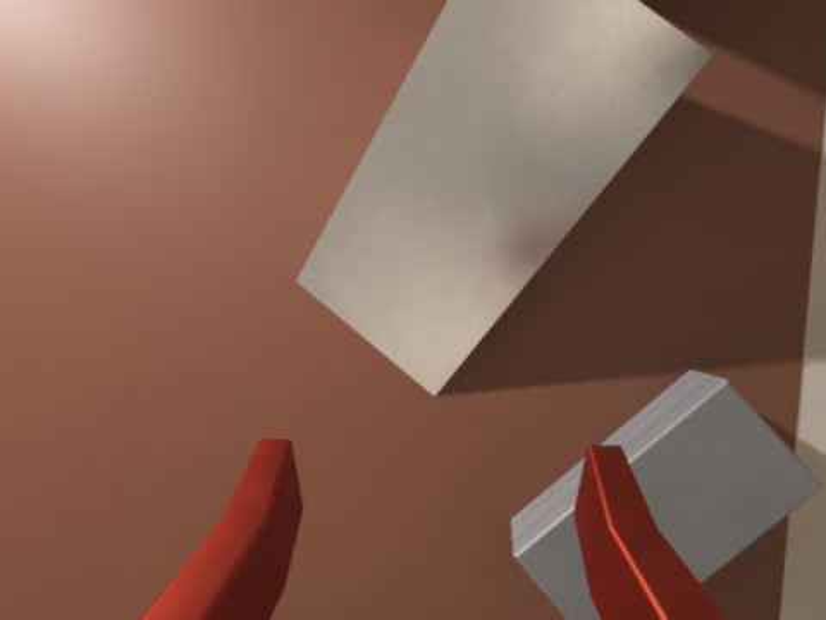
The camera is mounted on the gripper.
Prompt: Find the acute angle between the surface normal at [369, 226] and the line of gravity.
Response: 28 deg

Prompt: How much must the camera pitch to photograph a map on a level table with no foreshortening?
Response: 8 deg

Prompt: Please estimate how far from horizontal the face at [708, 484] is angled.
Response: 0 deg

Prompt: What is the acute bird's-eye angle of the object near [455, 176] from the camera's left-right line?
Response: 51 deg

